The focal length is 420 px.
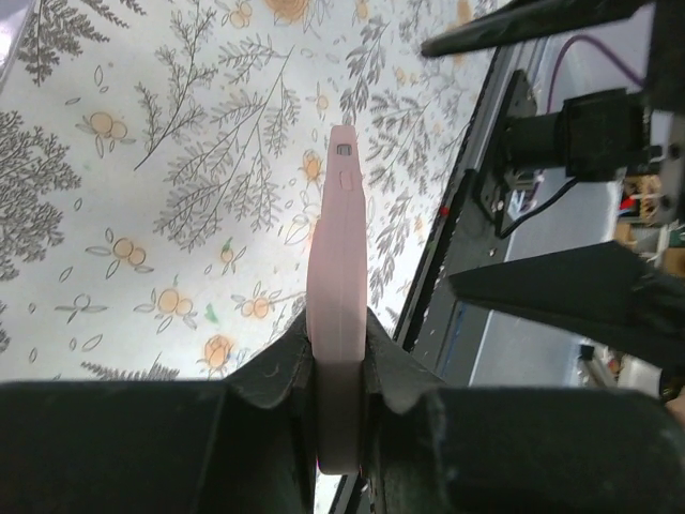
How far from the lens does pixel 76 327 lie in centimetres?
19.6

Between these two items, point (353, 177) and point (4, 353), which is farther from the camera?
point (4, 353)

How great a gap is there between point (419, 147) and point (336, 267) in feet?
1.055

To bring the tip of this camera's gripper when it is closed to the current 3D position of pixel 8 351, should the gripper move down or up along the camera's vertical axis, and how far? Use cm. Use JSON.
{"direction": "down", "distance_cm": 2.0}

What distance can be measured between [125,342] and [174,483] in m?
0.209

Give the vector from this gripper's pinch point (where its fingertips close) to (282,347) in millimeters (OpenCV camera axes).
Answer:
(-13, 2, -48)

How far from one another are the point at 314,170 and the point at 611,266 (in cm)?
19.6

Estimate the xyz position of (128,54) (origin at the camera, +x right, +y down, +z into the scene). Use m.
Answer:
(-0.107, -0.103, 0.206)

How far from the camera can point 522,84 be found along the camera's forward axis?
515mm

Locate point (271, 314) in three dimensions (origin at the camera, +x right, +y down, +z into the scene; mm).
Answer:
(-48, 35, 276)

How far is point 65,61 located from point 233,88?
0.086 metres

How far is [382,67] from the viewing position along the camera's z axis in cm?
34.3

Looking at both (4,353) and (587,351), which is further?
(587,351)

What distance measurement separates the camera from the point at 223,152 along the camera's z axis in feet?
0.806

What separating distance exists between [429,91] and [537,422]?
405 millimetres

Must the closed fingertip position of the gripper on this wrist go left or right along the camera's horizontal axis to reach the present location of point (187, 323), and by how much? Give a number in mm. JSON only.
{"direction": "left", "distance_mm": 86}

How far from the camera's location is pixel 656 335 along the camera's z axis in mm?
129

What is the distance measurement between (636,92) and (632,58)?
0.413 meters

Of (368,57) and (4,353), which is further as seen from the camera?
(368,57)

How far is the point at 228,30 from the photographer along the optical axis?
244mm

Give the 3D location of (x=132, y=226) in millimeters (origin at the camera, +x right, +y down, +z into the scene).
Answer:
(-108, -18, 212)

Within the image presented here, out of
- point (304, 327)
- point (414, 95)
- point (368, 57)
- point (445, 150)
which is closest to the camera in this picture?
point (304, 327)

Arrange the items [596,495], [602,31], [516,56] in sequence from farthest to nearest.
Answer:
[602,31], [516,56], [596,495]

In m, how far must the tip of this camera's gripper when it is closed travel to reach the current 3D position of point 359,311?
0.060

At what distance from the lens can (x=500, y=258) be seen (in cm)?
50.6

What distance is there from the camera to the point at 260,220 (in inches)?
10.48

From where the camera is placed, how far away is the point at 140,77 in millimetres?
211
